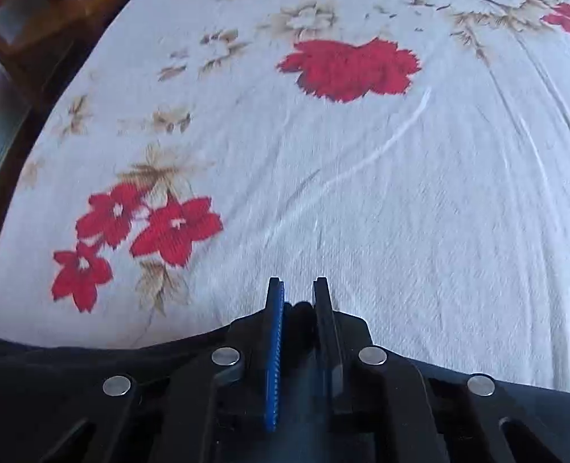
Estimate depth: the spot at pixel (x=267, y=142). Approx. 22.1 cm
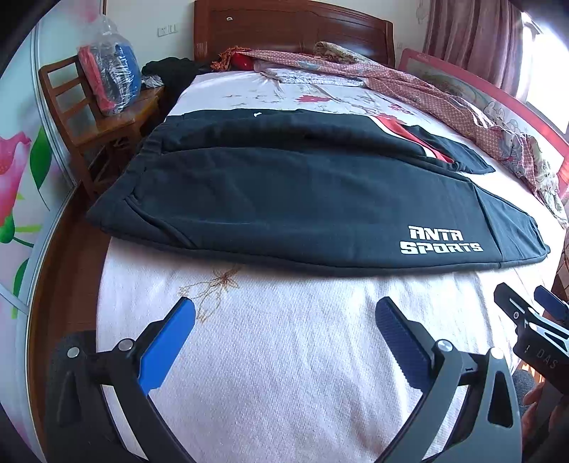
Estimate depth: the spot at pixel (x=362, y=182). Approx. 25.7 cm
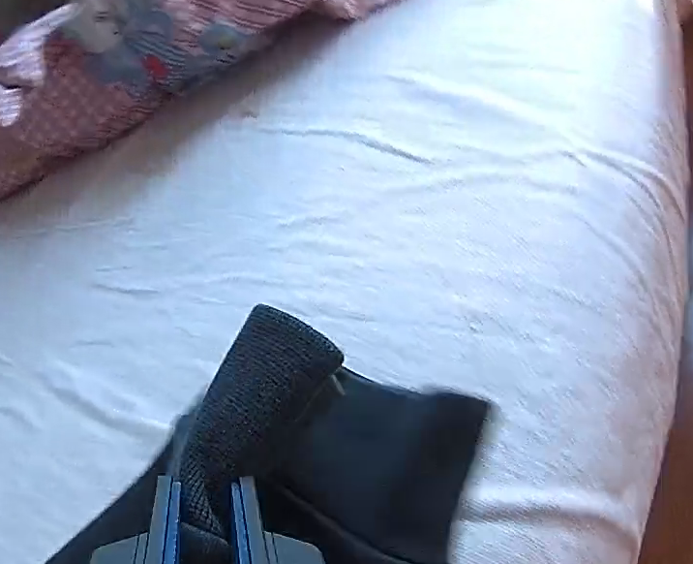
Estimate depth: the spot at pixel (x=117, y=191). Approx. 47.2 cm
